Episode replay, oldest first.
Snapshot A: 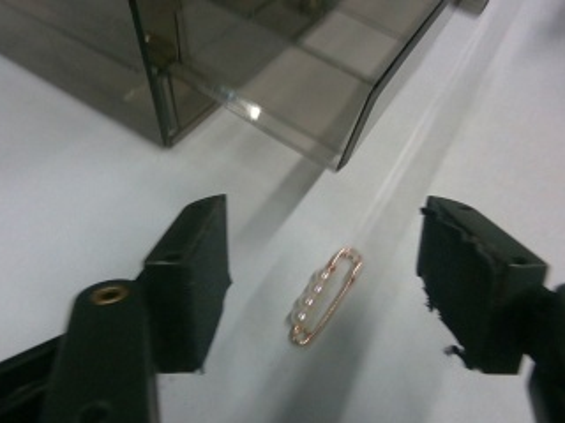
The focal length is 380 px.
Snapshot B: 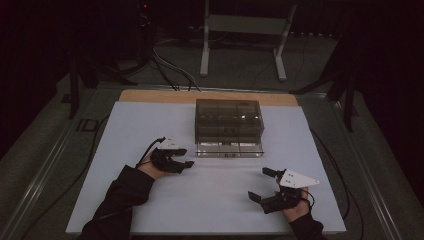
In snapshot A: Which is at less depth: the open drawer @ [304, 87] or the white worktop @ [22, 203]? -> the open drawer
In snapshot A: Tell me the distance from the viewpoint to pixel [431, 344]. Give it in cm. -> around 12.0 cm
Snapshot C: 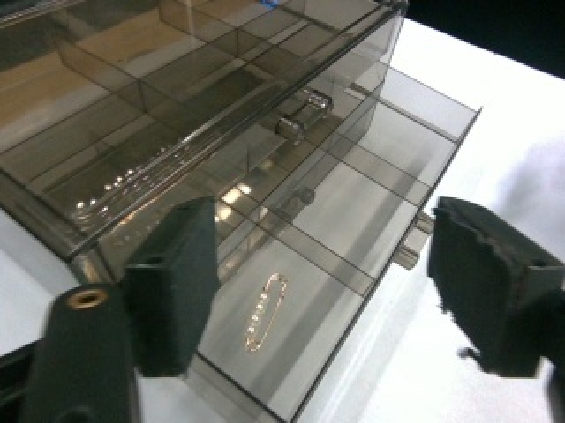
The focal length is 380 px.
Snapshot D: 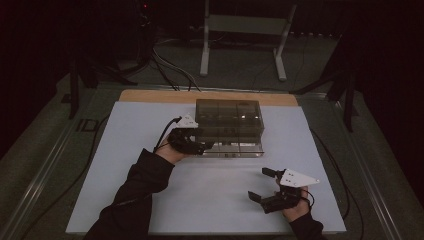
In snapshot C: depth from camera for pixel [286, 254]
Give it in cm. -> around 23.2 cm
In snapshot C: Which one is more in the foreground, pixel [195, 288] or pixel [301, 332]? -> pixel [195, 288]
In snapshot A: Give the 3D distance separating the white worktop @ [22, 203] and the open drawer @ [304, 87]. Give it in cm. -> around 10.8 cm
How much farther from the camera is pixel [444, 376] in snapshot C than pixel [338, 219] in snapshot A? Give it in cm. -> 5.2 cm
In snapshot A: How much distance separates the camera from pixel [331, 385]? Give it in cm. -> around 11.1 cm
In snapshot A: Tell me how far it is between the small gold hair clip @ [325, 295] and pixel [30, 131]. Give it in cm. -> around 13.4 cm
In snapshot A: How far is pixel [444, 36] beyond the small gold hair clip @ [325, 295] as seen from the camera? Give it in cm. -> around 9.7 cm
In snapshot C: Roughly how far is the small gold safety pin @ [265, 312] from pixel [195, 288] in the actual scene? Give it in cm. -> around 13.1 cm
